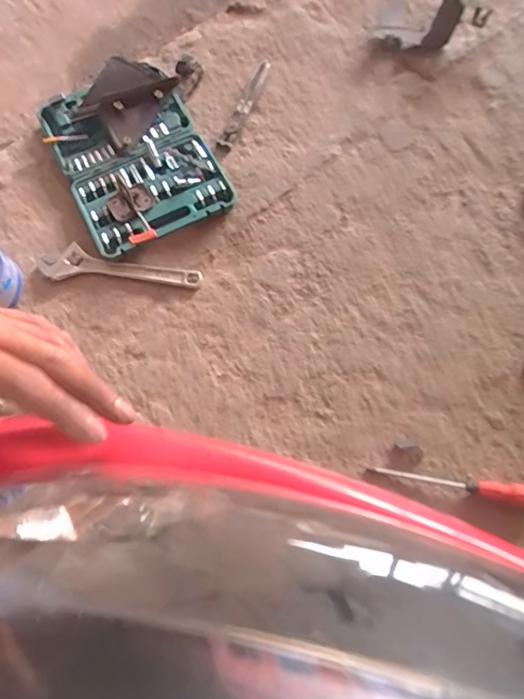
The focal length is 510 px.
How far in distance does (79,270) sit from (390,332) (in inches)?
22.64

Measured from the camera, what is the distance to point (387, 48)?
1.154m

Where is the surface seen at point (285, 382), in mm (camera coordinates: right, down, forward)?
(40, 56, 877)

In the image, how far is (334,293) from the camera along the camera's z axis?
0.937m

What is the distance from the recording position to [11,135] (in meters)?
1.086

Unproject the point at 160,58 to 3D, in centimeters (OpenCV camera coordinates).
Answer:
(-22.2, -63.7, 111.8)

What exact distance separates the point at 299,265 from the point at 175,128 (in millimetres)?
381

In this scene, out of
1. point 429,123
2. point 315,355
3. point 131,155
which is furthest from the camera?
point 429,123

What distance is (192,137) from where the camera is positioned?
1020 mm

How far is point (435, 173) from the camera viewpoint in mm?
1058

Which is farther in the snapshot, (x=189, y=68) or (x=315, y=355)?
(x=189, y=68)

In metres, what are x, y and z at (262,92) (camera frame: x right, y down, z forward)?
(0.001, -0.559, 1.112)

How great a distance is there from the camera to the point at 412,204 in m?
1.027

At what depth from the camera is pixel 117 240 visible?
0.942m

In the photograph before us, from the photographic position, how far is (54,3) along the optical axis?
3.866 ft

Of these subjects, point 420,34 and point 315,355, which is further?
point 420,34

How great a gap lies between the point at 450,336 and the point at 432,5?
2.741 ft

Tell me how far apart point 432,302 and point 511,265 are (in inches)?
7.53

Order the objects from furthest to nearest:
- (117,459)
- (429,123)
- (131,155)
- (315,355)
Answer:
(429,123) > (131,155) > (315,355) > (117,459)

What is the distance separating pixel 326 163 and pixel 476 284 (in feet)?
1.251

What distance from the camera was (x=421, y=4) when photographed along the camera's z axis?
1.217m

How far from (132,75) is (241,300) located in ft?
1.689

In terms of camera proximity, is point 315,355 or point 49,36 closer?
point 315,355
